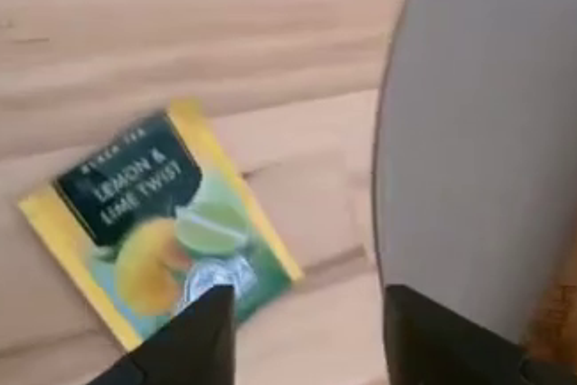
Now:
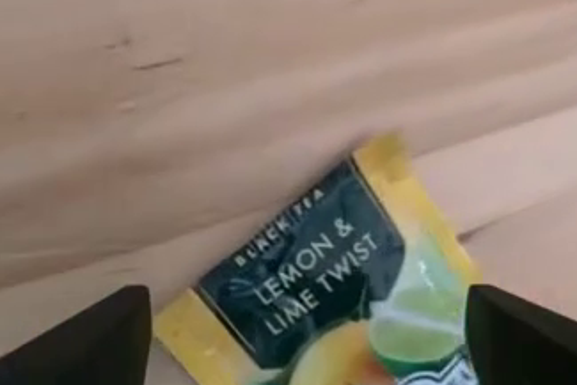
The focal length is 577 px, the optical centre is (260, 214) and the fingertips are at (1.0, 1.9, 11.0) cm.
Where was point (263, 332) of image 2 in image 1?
[100, 220]
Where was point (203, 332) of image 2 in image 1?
[56, 217]
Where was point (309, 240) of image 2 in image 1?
[133, 161]
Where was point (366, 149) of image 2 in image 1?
[175, 108]
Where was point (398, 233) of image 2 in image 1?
[196, 164]
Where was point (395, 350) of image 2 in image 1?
[193, 241]
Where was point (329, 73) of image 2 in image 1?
[148, 58]
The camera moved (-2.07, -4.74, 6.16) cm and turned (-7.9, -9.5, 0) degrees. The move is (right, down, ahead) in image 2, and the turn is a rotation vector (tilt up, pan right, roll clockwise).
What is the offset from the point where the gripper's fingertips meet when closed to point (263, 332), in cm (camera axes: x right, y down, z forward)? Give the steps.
Match in image 1: (100, 220)
Lens distortion: small
With the camera's turn undone = (100, 220) rotated by (7.9, 9.5, 0) degrees = (199, 141)
Disparity in y = 141 - 332 = -191 px
Pixels from centre = 141 - 214 = -73 px
Depth = (focal length · move down - pixels from centre · move ahead) / disparity = (577 · (-4.74) - (-73) · 6.16) / (-191) = (-2734.98 - (-449.68)) / (-191) = -2285.3 / (-191) = 12.0 cm
Right of the camera = (x - centre x) · depth / focal length = (263 - 260) · 12.0 / 577 = 0.1 cm
Down from the camera = (y - centre y) · depth / focal length = (332 - 214) · 12.0 / 577 = 2.5 cm
From the fingertips = (right, down, depth) - fingertips = (0.1, 2.5, 12.0) - (1.0, 1.9, 11.0) = (-0.9, 0.6, 1.0) cm
Would the fingertips close on that exact spot? maybe
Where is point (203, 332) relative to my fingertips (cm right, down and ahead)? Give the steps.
Match in image 1: (56, 217)
Lens distortion: small
With the camera's turn undone = (56, 217) rotated by (7.9, 9.5, 0) degrees = (157, 138)
Disparity in y = 138 - 332 = -194 px
Pixels from centre = 138 - 214 = -76 px
Depth = (focal length · move down - pixels from centre · move ahead) / disparity = (577 · (-4.74) - (-76) · 6.16) / (-194) = (-2734.98 - (-468.16)) / (-194) = -2266.82 / (-194) = 11.7 cm
Right of the camera = (x - centre x) · depth / focal length = (203 - 260) · 11.7 / 577 = -1.2 cm
Down from the camera = (y - centre y) · depth / focal length = (332 - 214) · 11.7 / 577 = 2.4 cm
From the fingertips = (right, down, depth) - fingertips = (-1.2, 2.4, 11.7) - (1.0, 1.9, 11.0) = (-2.2, 0.5, 0.7) cm
Would the fingertips close on that exact spot? maybe
